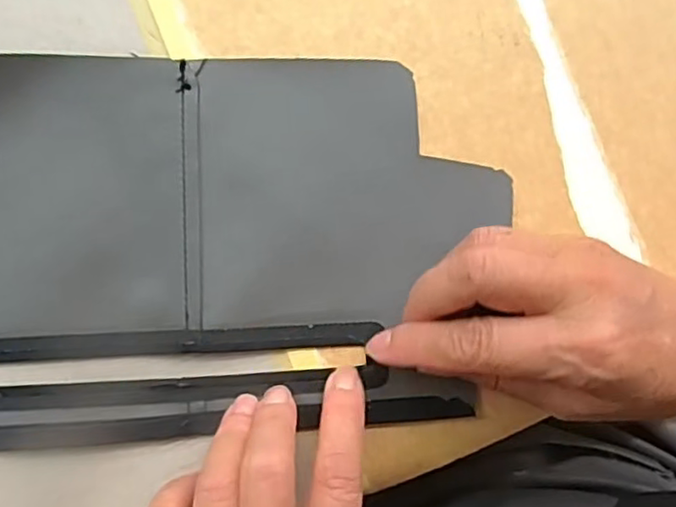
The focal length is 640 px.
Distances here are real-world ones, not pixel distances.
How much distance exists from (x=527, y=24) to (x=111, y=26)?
195mm

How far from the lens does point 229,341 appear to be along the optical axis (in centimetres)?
27.9

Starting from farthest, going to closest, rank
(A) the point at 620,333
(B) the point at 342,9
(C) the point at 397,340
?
(B) the point at 342,9 → (C) the point at 397,340 → (A) the point at 620,333

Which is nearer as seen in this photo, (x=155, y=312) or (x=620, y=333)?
(x=620, y=333)

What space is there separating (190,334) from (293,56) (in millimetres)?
133

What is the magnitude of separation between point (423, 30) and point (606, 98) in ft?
0.315

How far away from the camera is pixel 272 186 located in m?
0.286

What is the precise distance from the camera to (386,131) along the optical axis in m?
0.293

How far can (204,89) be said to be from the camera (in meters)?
0.281

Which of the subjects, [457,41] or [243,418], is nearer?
[243,418]

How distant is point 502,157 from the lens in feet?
0.982

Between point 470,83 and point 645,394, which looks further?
point 470,83

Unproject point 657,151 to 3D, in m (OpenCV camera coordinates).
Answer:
(0.157, -0.050, 0.308)

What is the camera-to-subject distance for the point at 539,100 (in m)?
0.302

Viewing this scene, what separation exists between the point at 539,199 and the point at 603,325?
87 millimetres

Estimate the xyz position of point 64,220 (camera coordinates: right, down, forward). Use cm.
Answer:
(-11.5, -1.4, 26.9)

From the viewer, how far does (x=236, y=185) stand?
28.3 cm

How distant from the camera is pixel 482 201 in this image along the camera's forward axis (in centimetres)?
29.7

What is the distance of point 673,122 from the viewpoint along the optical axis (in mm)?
309

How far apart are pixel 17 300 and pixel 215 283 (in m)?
0.081

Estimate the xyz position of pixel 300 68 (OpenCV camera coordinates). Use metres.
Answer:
(-0.017, -0.086, 0.289)

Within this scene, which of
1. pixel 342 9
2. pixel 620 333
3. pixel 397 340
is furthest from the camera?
pixel 342 9

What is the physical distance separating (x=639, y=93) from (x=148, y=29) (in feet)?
0.775
